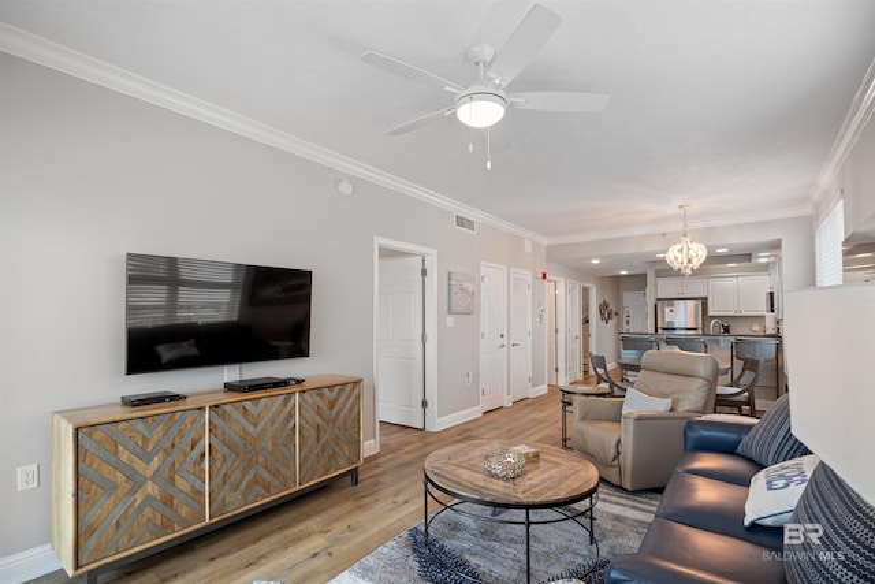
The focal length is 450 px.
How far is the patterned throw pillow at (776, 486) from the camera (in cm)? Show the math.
Endpoints: (744, 525), (818, 458)
Physical span ≈ 39.4 cm
Span in the image = √((818 - 744)² + (525 - 458)²) = 100 px
Distance = focal length · physical span / span in the image = 450 · 39.4 / 100 = 177.3 cm
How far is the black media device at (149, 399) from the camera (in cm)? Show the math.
Endpoints: (121, 403), (184, 394)
Physical span ≈ 35.1 cm
Span in the image = √((184 - 121)² + (403 - 394)²) = 64 px
Distance = focal length · physical span / span in the image = 450 · 35.1 / 64 = 246.8 cm
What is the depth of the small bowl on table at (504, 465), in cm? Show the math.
Endpoints: (483, 465), (525, 465)
Physical span ≈ 22.6 cm
Span in the image = 525 - 483 = 42 px
Distance = focal length · physical span / span in the image = 450 · 22.6 / 42 = 242.1 cm
